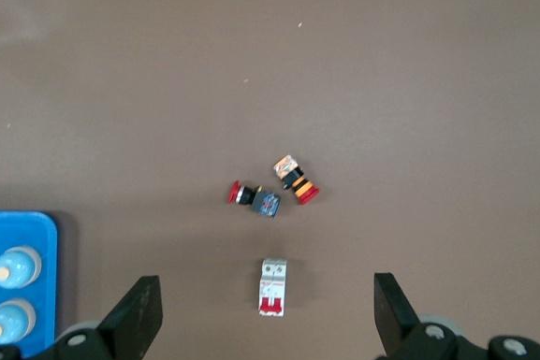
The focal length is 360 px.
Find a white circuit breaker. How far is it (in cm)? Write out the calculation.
Pixel: (271, 306)
Endpoints: (270, 315), (274, 259)
Apparent size = √((274 - 270)² + (315 - 259)²) = 56 px
Actual size ≈ 8.0 cm
Depth = focal length × actual size / apparent size = 360 × 8.0 / 56 = 51.4 cm
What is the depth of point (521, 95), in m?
0.583
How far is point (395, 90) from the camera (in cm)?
58.8
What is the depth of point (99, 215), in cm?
59.4
